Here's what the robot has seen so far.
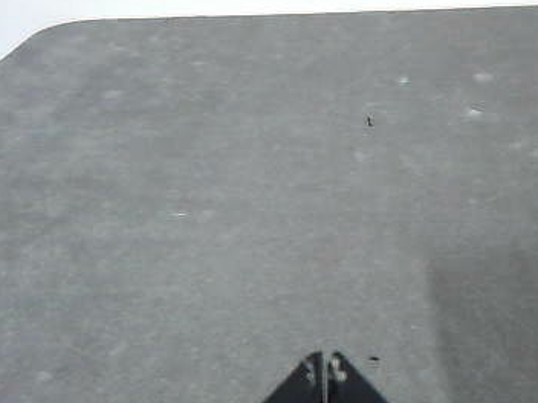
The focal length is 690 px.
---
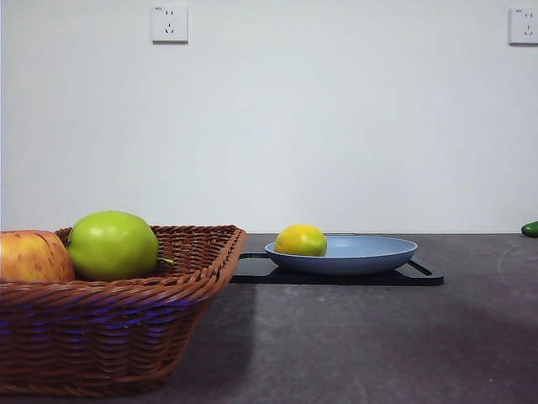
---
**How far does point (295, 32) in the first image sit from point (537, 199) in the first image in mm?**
365

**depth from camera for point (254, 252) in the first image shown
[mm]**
371

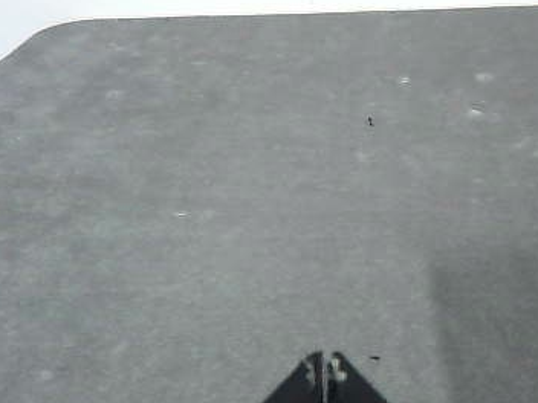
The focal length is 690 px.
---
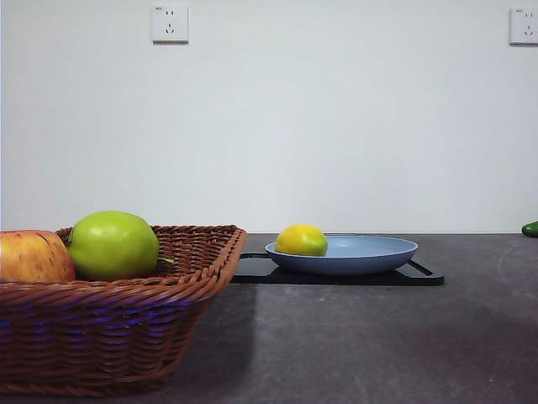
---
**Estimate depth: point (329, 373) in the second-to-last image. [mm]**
121

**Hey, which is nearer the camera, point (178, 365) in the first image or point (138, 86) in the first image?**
point (178, 365) in the first image

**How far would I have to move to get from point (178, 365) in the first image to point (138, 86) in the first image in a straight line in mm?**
347

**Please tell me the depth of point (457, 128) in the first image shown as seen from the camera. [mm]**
482

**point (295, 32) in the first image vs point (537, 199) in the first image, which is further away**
point (295, 32) in the first image

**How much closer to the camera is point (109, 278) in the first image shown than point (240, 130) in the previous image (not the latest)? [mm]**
143

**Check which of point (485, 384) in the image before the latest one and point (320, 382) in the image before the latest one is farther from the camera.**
point (485, 384) in the image before the latest one

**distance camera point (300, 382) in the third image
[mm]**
115

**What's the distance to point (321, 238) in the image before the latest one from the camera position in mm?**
378

